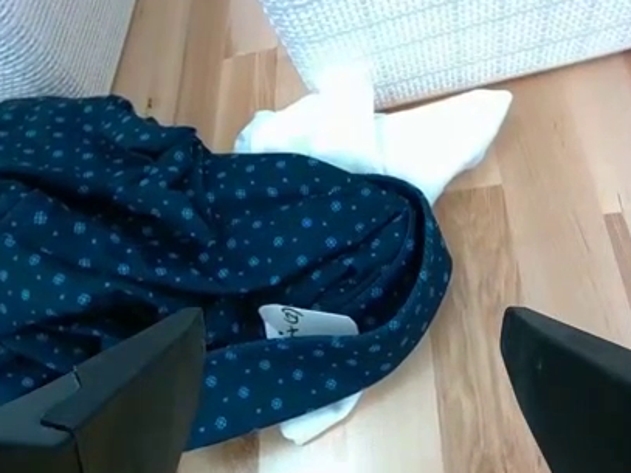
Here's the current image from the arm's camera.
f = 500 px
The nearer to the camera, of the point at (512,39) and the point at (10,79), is the point at (512,39).
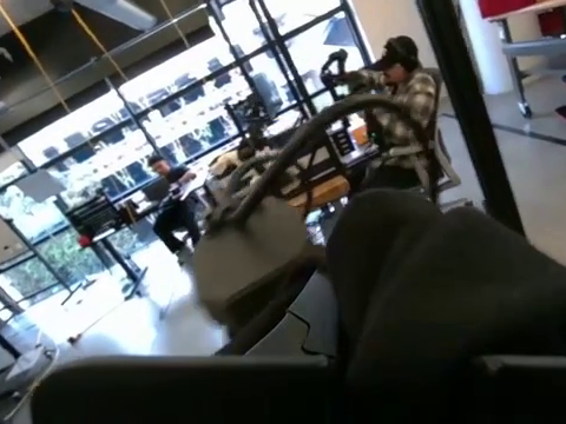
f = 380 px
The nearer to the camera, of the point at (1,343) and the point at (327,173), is the point at (327,173).
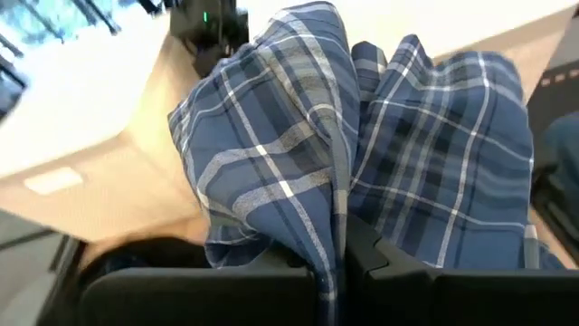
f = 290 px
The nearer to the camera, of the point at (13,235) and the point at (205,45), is the point at (205,45).
